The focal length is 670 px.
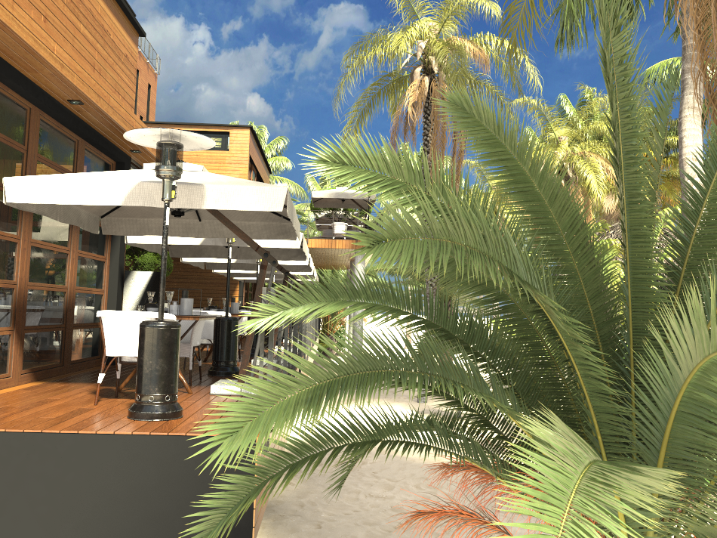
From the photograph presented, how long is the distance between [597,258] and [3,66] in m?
5.25

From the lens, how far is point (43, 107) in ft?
22.6

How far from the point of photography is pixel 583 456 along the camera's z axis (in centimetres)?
283

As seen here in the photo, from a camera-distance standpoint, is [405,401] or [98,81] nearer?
[98,81]

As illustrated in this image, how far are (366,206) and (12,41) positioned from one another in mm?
21652

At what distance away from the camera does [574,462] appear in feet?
8.82

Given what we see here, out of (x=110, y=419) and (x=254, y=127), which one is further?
(x=254, y=127)

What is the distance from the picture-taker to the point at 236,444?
305 centimetres

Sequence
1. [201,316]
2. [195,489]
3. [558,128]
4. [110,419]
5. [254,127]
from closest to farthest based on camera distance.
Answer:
[195,489], [110,419], [201,316], [558,128], [254,127]

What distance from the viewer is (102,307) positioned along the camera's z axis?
30.0ft

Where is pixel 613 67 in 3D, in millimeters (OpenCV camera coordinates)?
(1558, -1231, 4068)

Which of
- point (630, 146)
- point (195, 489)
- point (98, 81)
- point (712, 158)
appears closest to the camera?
point (630, 146)

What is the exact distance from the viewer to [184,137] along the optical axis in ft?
17.3

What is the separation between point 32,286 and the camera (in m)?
6.98

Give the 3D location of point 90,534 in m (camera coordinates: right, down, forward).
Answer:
(-1.74, 1.73, 4.40)

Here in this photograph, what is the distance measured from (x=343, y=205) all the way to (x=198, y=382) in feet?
65.0

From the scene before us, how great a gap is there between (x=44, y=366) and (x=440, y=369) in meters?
5.41

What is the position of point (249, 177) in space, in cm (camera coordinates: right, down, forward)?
(-400, -334, 2444)

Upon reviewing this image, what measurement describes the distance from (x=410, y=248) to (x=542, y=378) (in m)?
2.24

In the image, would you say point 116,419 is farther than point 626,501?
Yes

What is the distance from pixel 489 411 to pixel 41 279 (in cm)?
507

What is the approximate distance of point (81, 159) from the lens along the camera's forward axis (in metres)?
8.13

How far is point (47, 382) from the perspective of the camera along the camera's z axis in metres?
7.05
